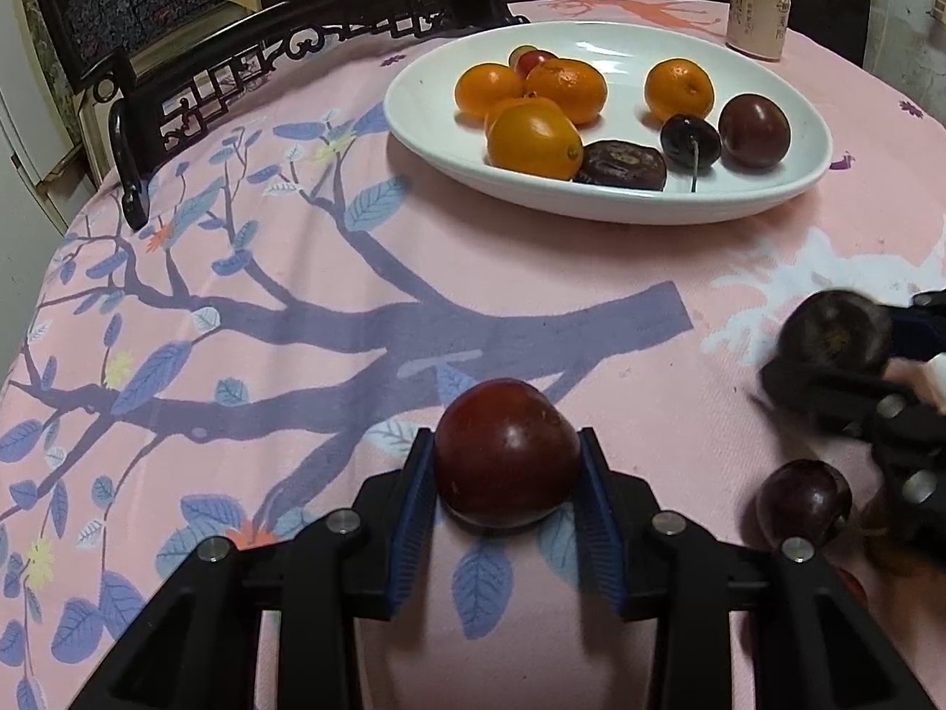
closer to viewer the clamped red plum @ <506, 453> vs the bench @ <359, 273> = clamped red plum
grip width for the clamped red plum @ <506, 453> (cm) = 3.6
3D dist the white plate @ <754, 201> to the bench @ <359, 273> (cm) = 16.0
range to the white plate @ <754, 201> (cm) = 14.2
